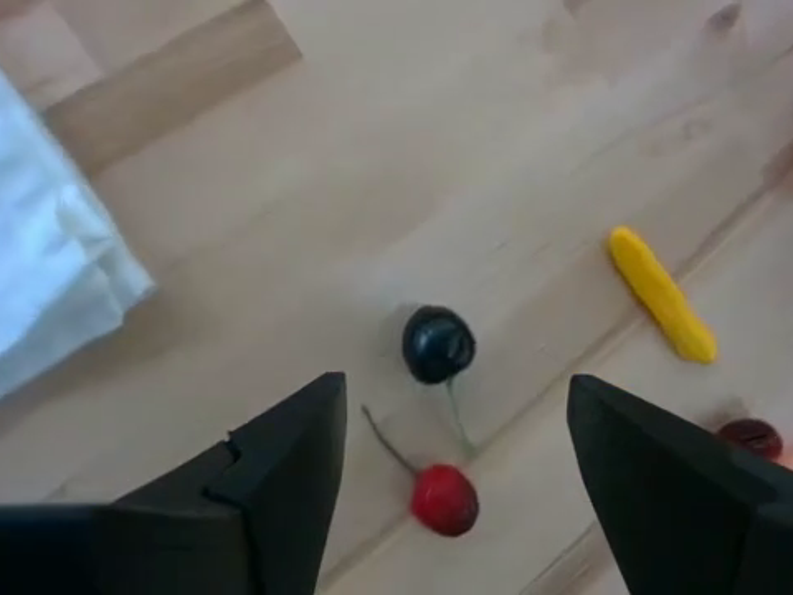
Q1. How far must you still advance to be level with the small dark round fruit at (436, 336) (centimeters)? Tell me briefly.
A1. 5.5 centimetres in the pointing direction.

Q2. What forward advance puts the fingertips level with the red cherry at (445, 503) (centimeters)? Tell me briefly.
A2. 3.9 centimetres more.

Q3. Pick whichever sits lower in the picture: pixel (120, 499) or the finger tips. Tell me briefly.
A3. Pixel (120, 499) is lower in the picture.

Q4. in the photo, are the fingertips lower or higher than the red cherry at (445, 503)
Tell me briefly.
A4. The fingertips are higher in the photo.

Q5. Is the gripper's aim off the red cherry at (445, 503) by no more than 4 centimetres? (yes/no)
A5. no

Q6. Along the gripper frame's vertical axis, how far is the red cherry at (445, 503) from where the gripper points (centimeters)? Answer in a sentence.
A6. Move the gripper 6.1 centimetres down.

